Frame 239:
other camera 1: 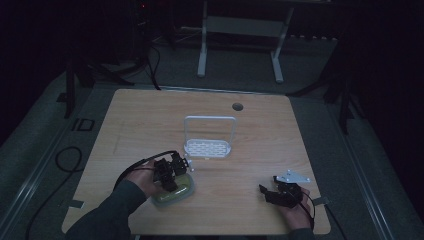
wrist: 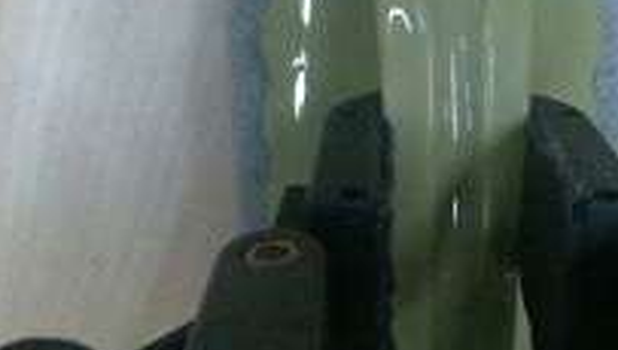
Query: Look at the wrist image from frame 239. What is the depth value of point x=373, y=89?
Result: The camera is separated from point x=373, y=89 by 11.2 centimeters.
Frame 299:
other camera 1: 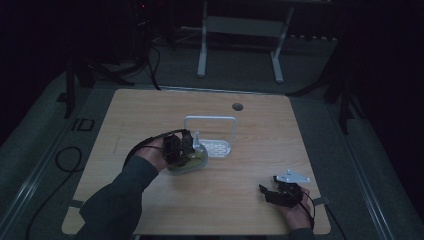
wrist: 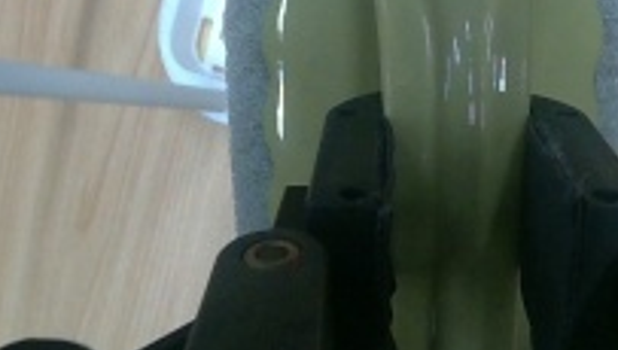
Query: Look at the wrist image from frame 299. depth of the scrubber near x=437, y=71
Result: The scrubber near x=437, y=71 lies at roughly 9.4 centimeters from the camera.
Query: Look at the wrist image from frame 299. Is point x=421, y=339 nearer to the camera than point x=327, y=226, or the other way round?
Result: Between point x=327, y=226 and point x=421, y=339, the lens is nearest to point x=327, y=226.
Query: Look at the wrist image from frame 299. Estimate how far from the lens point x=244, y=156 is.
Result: In camera coordinates, point x=244, y=156 has a depth of 14.1 centimeters.
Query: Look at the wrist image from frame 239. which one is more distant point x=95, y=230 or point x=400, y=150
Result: In terms of distance to the camera, between point x=95, y=230 and point x=400, y=150 the larger belongs to point x=95, y=230.
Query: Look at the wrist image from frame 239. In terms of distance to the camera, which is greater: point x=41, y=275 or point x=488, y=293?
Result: Of point x=41, y=275 and point x=488, y=293, the camera is farther from point x=41, y=275.
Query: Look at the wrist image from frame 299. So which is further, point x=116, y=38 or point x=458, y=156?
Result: Between point x=116, y=38 and point x=458, y=156, the greater distance from the camera belongs to point x=116, y=38.
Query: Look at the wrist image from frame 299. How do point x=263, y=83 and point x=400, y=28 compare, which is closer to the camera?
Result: Between point x=263, y=83 and point x=400, y=28, the one that comes first in depth is point x=400, y=28.
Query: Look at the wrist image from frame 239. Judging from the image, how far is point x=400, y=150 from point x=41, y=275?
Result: As the crow flies, point x=400, y=150 to point x=41, y=275 is 12.9 centimeters.
